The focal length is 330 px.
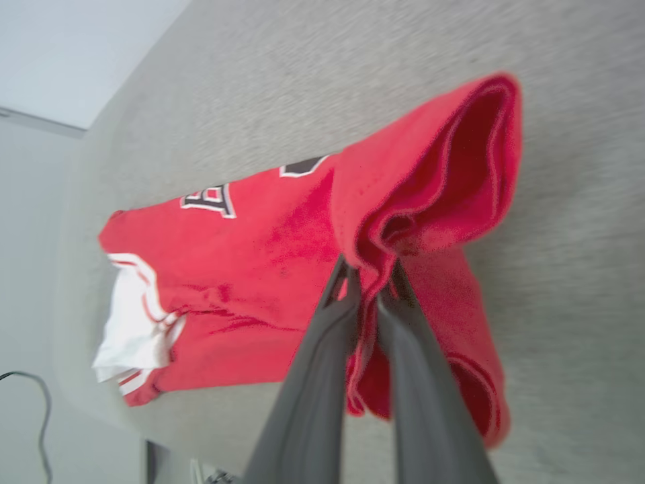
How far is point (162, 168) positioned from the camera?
0.339 m

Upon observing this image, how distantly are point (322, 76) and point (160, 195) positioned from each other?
20.9cm

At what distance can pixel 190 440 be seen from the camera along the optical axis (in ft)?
0.969

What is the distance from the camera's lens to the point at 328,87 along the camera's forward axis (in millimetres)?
201

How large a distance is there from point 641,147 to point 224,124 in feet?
0.865

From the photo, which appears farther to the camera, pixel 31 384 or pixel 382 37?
pixel 31 384

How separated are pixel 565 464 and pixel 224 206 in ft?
0.790

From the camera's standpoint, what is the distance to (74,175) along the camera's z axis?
590mm

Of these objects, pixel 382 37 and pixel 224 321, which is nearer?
pixel 382 37

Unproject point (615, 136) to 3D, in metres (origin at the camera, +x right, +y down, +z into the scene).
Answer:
(0.109, -0.040, 0.107)

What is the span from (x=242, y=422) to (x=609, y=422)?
227mm

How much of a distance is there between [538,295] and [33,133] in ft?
4.032

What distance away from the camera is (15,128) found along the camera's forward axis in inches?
35.93

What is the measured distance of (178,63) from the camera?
1.170 ft

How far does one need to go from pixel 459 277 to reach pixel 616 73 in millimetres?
99

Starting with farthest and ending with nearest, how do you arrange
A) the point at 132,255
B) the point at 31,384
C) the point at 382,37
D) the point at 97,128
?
the point at 31,384 → the point at 97,128 → the point at 132,255 → the point at 382,37

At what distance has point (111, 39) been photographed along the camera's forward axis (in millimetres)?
686

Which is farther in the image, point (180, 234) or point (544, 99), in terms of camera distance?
point (180, 234)

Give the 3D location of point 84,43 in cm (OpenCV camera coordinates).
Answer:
(-47.8, -40.1, 69.4)

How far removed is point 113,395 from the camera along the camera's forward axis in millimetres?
404

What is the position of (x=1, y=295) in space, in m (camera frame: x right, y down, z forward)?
(-0.738, 0.123, 0.814)

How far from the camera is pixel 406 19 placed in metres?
0.169

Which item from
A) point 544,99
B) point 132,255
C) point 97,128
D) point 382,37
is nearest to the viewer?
point 544,99
